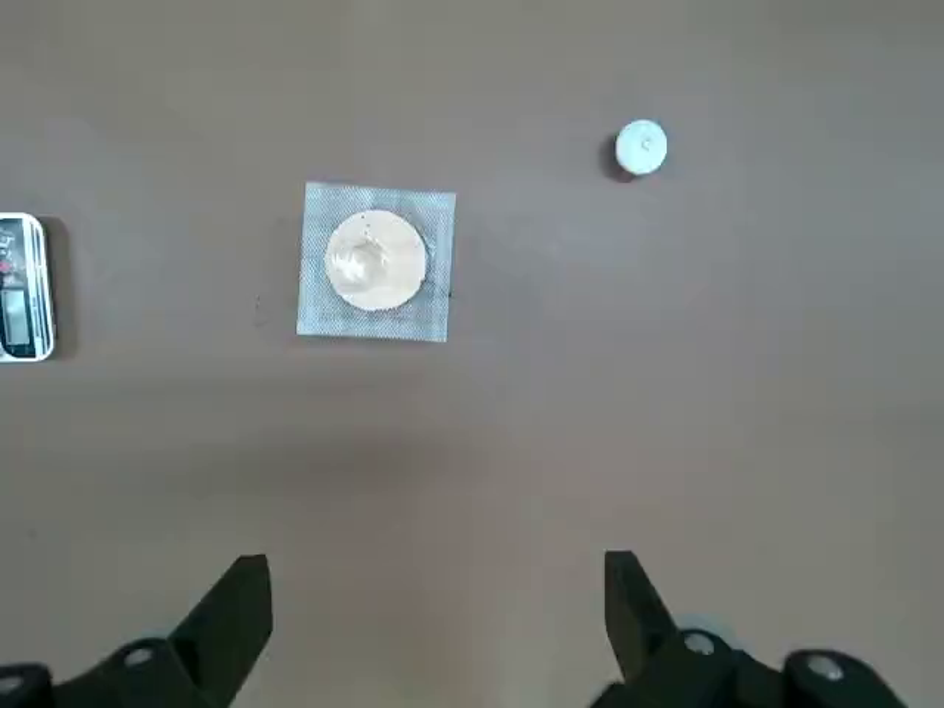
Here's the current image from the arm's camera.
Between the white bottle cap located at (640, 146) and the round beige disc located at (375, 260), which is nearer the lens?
the round beige disc

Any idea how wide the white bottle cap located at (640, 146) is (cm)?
5.0 cm

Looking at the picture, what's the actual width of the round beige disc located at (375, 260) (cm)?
8.3 cm

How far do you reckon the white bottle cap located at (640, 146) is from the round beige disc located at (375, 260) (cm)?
29.3 cm

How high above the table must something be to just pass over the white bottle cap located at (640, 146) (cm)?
2.9 cm

